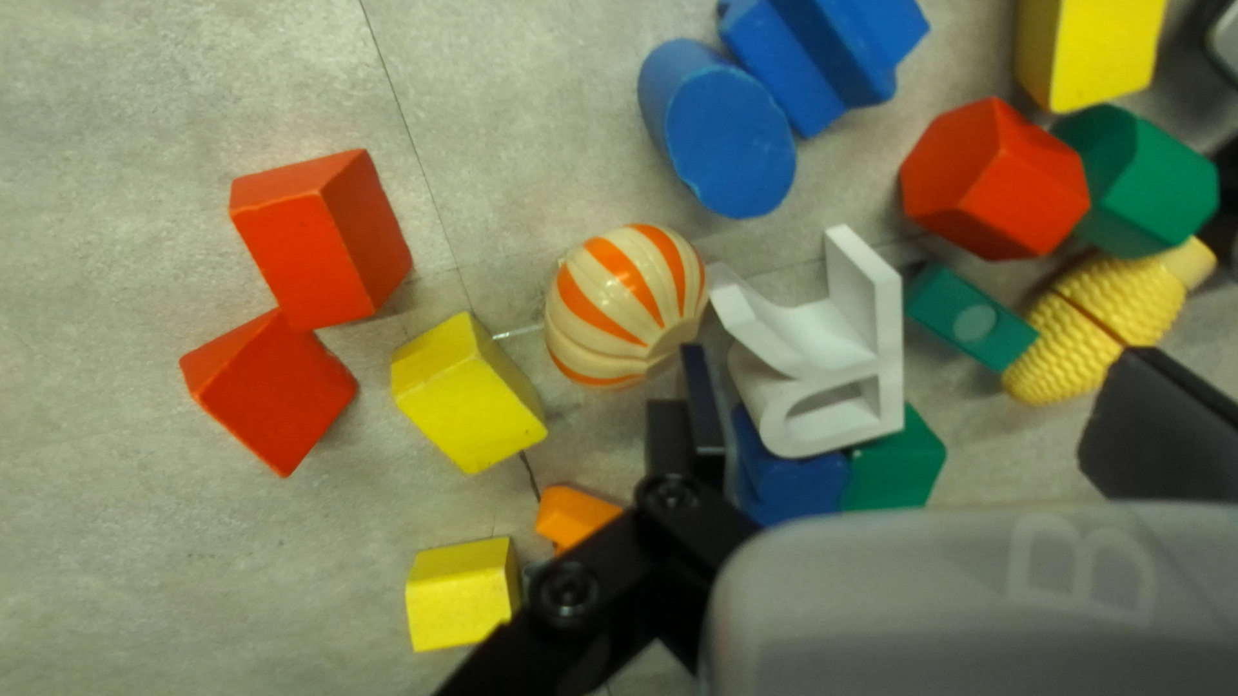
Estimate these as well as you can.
(1) Is the orange toy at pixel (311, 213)'s center x pixel coordinate less than the striped ball's?
A. no
B. yes
Solution: B
(2) Which way should a wrist camera swing, right or left, to re-center its view from the orange toy to the striped ball?
A. left
B. right
Solution: B
